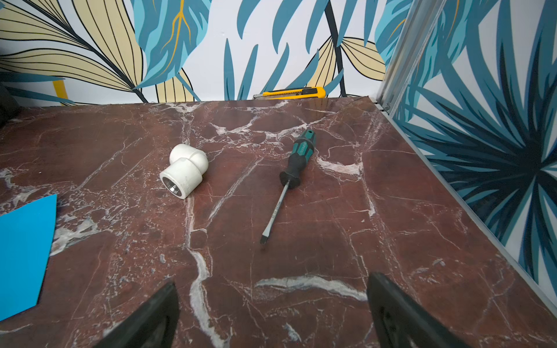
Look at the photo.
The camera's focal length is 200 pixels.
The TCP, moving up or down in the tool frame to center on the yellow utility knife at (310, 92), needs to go 42 mm up.
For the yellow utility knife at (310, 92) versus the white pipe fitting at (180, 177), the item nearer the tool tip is the white pipe fitting.
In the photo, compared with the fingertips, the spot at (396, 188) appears higher.
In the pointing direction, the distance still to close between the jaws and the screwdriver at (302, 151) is 182 mm.
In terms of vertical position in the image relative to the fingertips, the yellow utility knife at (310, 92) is further up.
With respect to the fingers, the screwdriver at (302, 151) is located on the right.
